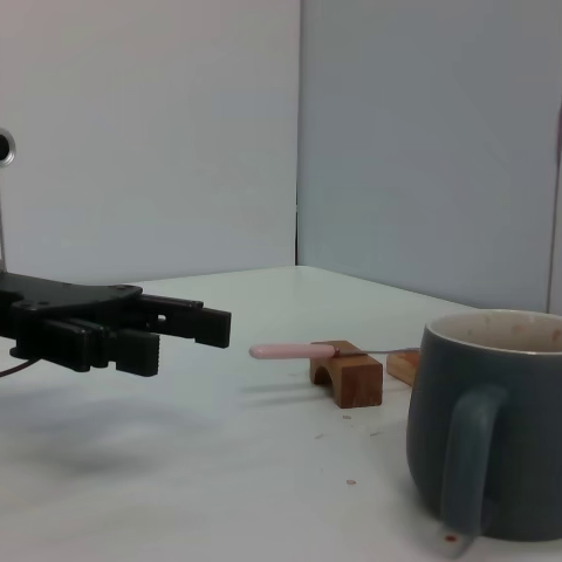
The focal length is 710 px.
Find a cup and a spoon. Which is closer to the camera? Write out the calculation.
Cup: at (500, 426), depth: about 30.2 cm
Spoon: at (305, 349), depth: about 47.7 cm
Depths: 30.2 < 47.7
Answer: cup
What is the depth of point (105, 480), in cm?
37.3
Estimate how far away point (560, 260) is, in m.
0.669
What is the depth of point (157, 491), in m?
0.363
